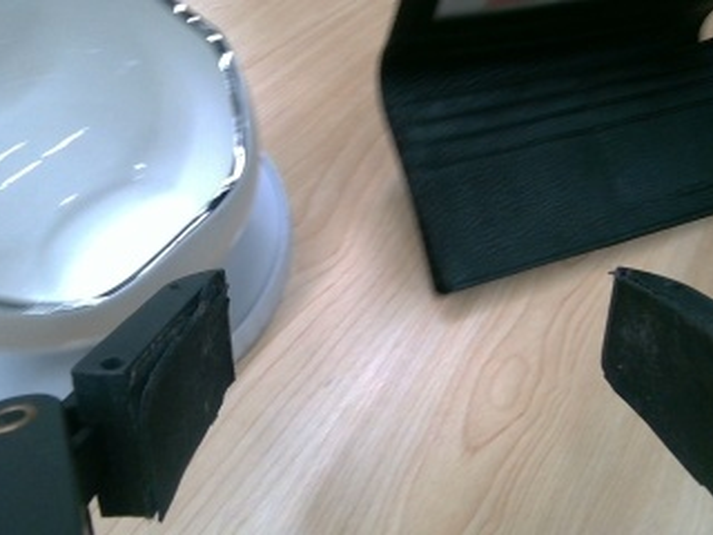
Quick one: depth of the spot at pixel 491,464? approx. 0.176 metres
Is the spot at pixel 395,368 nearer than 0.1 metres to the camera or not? no
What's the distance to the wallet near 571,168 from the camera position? approx. 0.220 metres
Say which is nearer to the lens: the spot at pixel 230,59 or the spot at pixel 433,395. the spot at pixel 230,59
